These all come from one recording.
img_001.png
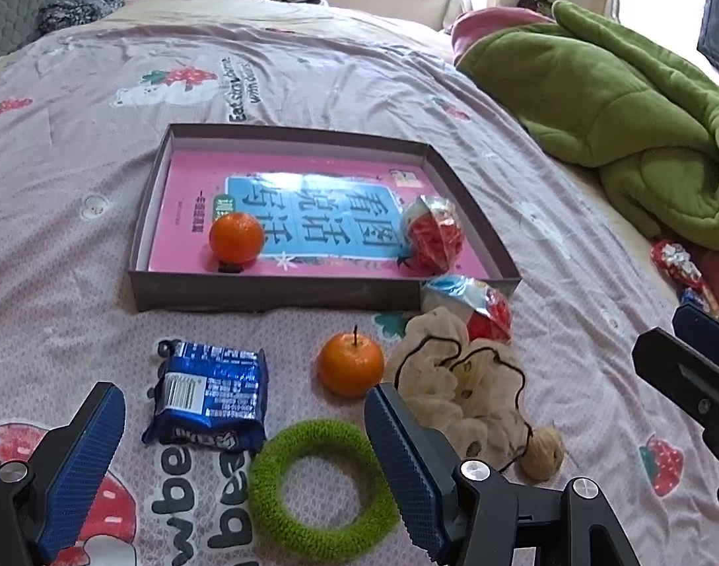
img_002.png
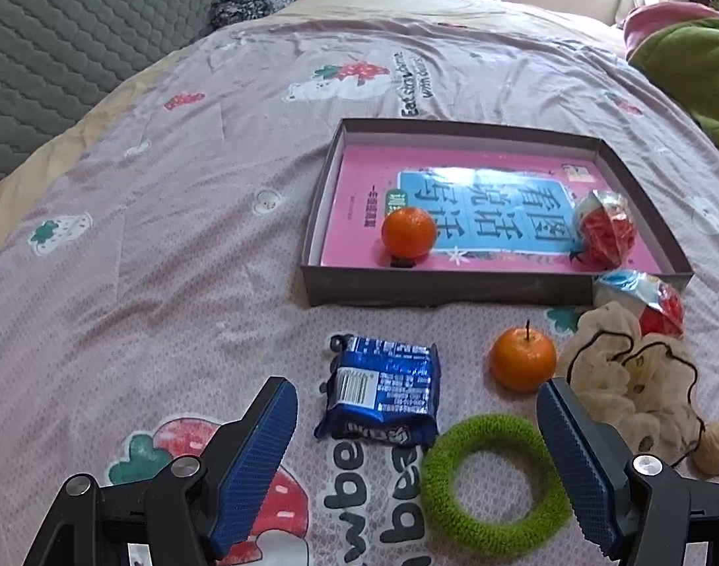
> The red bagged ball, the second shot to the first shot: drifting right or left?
left
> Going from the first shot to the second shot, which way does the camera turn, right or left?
left
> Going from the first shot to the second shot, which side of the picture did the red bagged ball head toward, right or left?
right
